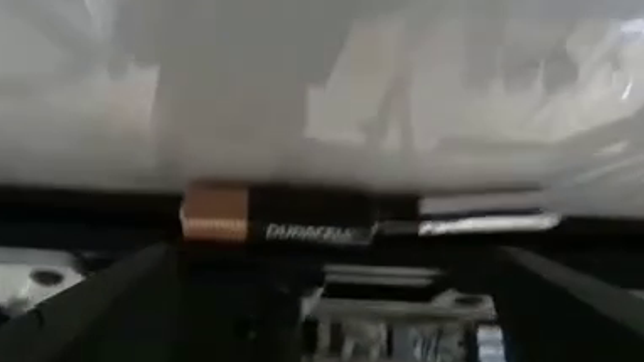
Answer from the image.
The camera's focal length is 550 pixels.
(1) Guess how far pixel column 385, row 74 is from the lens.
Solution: Maybe 0.098 m.
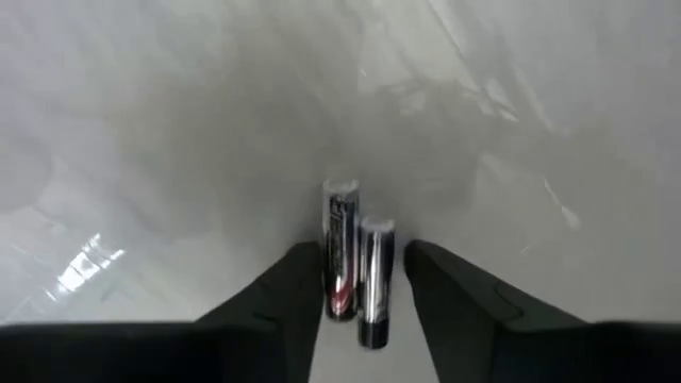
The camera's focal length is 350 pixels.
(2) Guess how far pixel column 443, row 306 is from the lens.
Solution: Maybe 0.084 m.
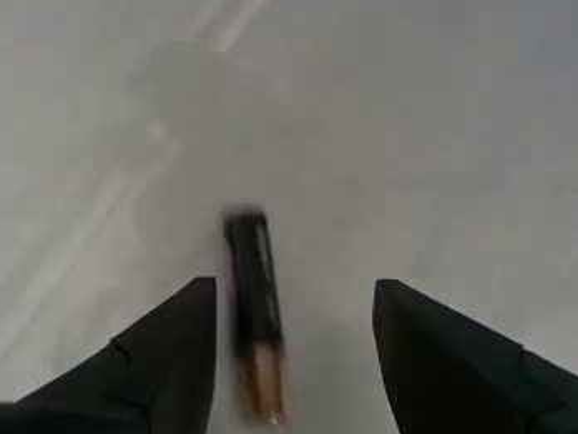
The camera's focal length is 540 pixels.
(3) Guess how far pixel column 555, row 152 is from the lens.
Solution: Maybe 0.168 m.
